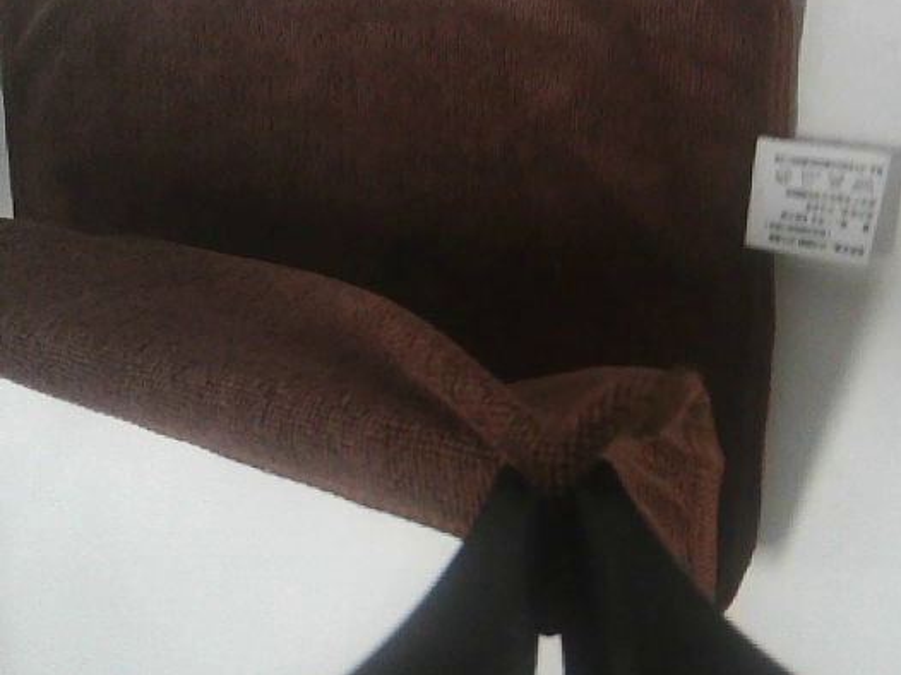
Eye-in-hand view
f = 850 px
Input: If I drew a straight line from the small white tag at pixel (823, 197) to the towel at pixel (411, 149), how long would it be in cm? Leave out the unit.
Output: 11.7
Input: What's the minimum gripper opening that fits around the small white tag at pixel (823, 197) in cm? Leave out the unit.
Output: 3.3
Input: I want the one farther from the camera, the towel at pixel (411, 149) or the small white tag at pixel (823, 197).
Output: towel
